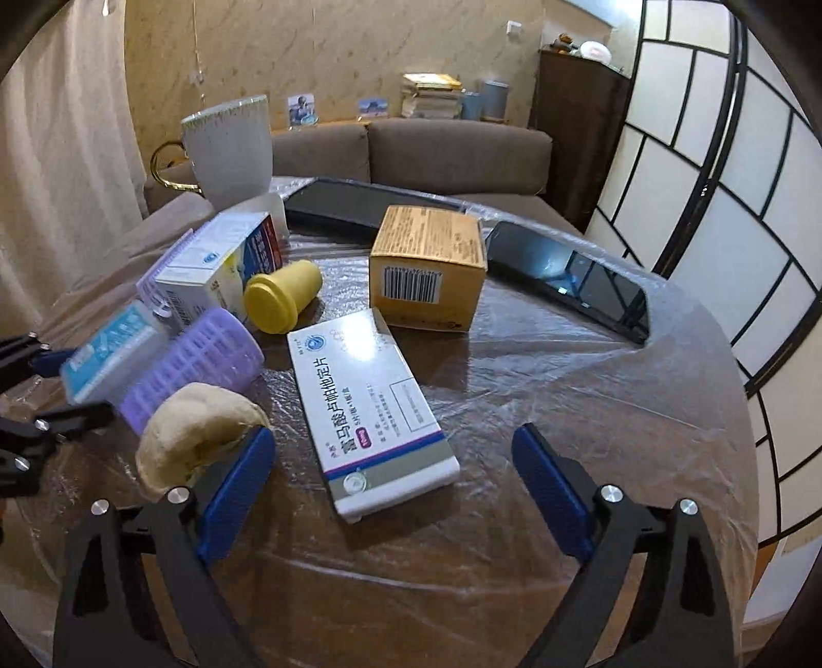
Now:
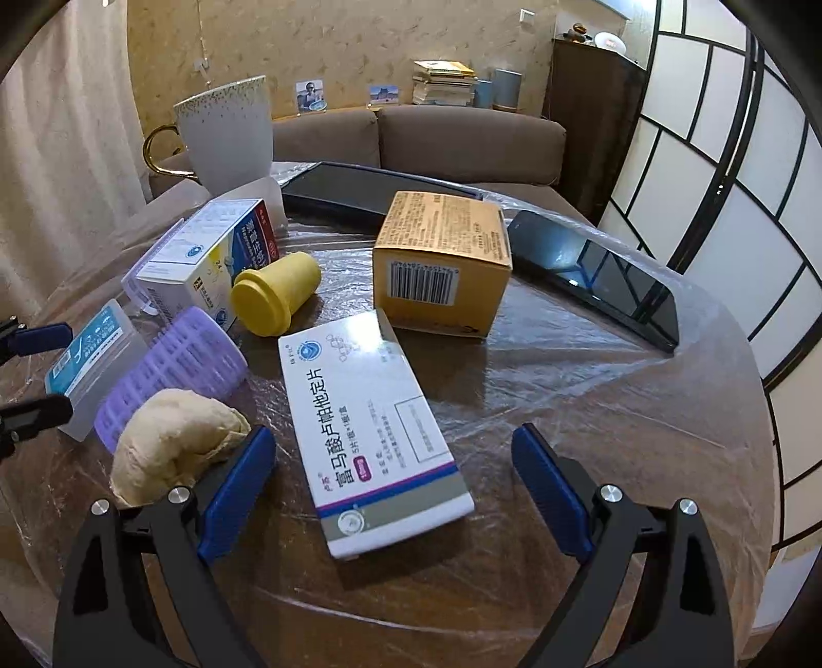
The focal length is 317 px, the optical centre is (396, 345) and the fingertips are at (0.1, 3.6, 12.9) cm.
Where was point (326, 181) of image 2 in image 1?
[324, 197]
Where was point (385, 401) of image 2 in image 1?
[382, 382]
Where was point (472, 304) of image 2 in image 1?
[454, 302]
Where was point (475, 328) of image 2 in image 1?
[458, 323]
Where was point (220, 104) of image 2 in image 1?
[225, 122]
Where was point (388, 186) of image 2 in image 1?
[380, 201]
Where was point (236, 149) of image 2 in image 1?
[240, 165]
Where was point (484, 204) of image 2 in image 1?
[465, 216]
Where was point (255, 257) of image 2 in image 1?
[262, 265]
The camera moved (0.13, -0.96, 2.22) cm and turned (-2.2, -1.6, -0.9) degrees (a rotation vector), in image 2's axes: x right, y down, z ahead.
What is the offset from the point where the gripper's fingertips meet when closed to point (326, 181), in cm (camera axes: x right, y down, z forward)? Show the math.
Match in image 1: (324, 197)
Lens distortion: too large to triangulate
Depth ≈ 22.6 cm
Right of the camera ≈ -5.6 cm
Down from the camera ≈ -13.2 cm
Offset = (right, down, depth) - fingertips = (-5.6, -13.2, 22.6) - (0.1, 3.6, 12.9) = (-5.7, -16.8, 9.7) cm
Between the fingers? no
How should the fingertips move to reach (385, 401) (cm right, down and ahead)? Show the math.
Match in image 1: (382, 382)
Lens distortion: small
With the camera's turn undone = (382, 382) rotated by (2.2, 1.6, 0.9) degrees = (390, 370)
Parallax in y = 370 - 401 = -31 px
Pixels from centre = 370 - 345 = 25 px
Depth = (focal length × move down - pixels from centre × move ahead) / parallax = (317 × (-0.96) - 25 × 2.22) / (-31) = (-304.32 - 55.5) / (-31) = -359.82 / (-31) = 11.6 cm
Right of the camera = (x - centre x) × depth / focal length = (385 - 396) × 11.6 / 317 = -0.4 cm
Down from the camera = (y - centre y) × depth / focal length = (401 - 345) × 11.6 / 317 = 2.0 cm
Offset = (right, down, depth) - fingertips = (-0.4, 2.0, 11.6) - (0.1, 3.6, 12.9) = (-0.5, -1.6, -1.3) cm
Between the fingers? no
